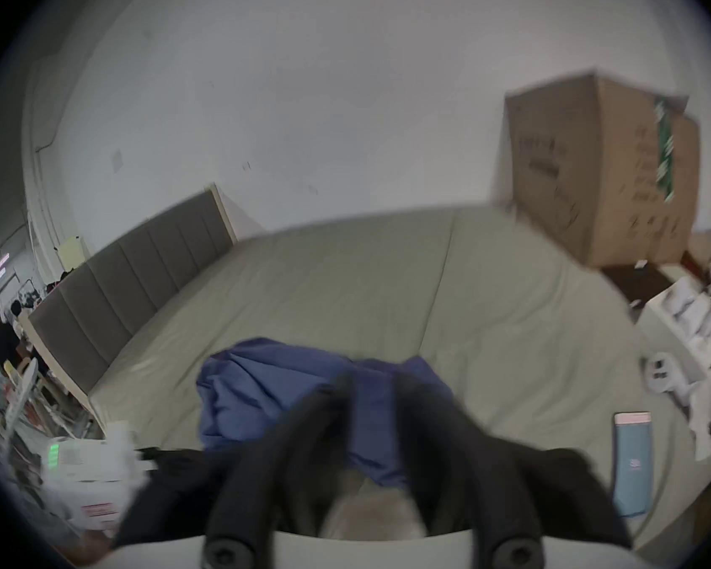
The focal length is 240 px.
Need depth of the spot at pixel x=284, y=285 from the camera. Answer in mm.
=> about 624 mm
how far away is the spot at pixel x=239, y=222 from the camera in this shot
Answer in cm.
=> about 125.4 cm
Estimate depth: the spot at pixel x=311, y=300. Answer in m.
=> about 0.538 m
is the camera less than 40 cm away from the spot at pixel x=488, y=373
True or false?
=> true
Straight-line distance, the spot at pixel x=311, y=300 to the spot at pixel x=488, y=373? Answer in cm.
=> about 39.1 cm
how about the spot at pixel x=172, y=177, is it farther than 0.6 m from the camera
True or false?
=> true
